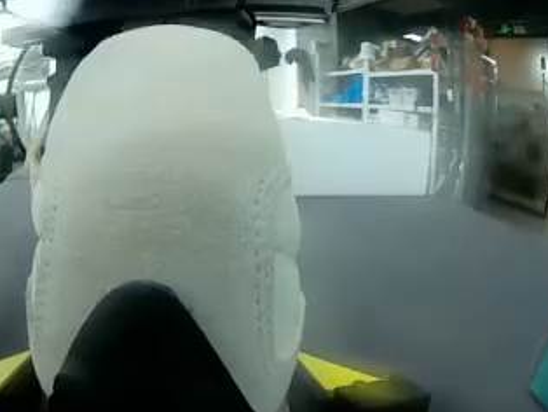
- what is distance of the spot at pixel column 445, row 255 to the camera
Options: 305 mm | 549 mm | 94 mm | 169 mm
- 305 mm
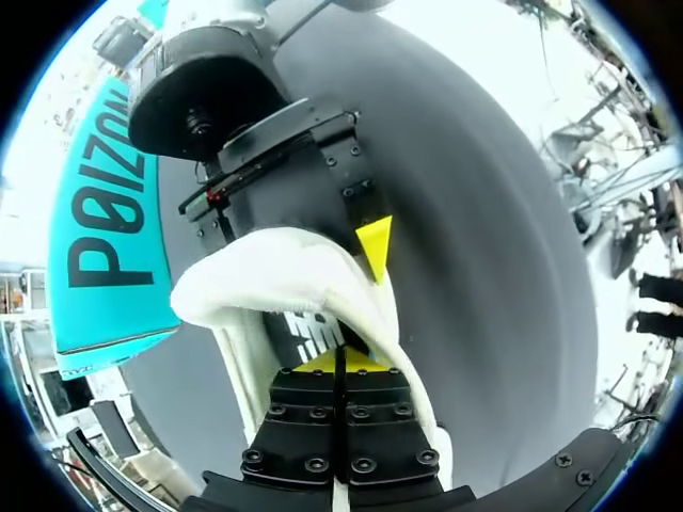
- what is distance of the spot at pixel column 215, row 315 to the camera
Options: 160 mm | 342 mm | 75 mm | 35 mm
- 75 mm
